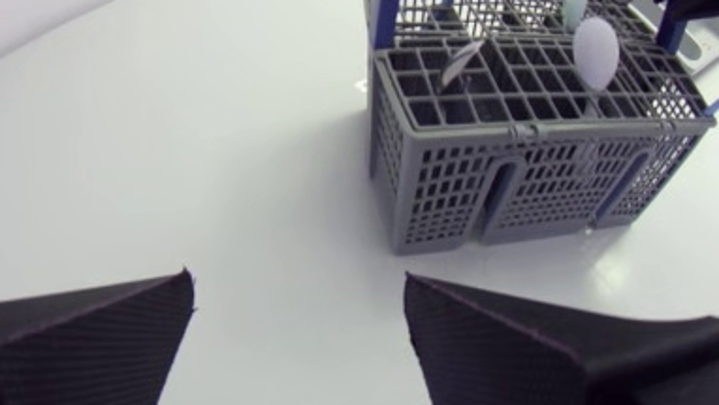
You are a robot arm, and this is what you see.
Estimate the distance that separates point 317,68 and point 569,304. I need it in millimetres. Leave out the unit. 299
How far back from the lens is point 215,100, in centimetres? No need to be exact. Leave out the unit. 37
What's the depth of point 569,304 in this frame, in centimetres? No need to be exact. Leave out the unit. 26
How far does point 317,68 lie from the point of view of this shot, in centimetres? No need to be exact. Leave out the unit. 39
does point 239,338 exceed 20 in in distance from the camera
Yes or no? No.
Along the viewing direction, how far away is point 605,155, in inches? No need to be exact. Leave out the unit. 9
